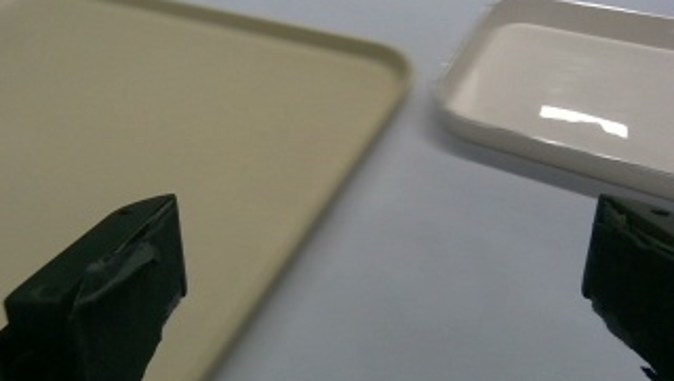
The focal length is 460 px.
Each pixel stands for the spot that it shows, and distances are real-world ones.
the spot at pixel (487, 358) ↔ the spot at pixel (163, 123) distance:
20.8 cm
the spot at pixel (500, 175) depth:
21.9 cm
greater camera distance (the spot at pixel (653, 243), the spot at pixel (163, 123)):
the spot at pixel (163, 123)
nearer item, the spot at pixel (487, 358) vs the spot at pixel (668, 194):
the spot at pixel (487, 358)
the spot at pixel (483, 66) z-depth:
27.9 cm
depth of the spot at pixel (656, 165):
21.7 cm
